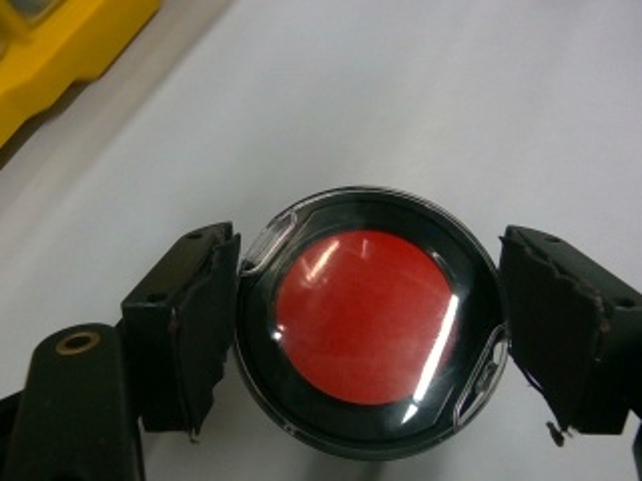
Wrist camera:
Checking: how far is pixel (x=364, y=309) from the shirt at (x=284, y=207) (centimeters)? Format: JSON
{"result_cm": null}
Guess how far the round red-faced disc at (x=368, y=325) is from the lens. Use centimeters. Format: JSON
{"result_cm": 8.4}
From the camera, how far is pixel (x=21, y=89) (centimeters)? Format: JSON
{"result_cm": 16.0}
